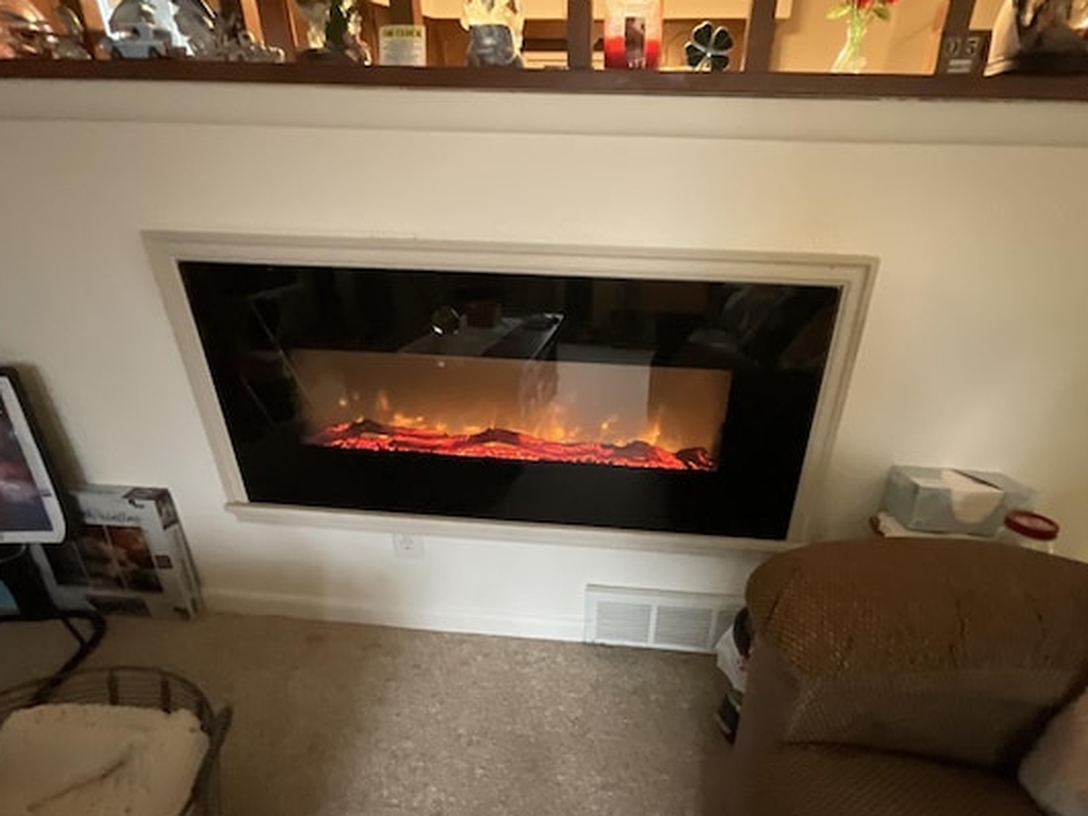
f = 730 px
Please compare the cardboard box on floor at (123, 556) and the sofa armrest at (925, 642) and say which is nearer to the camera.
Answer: The sofa armrest.
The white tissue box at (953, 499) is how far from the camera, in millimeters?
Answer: 1237 millimeters.
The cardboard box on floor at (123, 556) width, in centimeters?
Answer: 27.2 centimeters.
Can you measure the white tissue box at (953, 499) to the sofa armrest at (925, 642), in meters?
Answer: 0.438 meters.
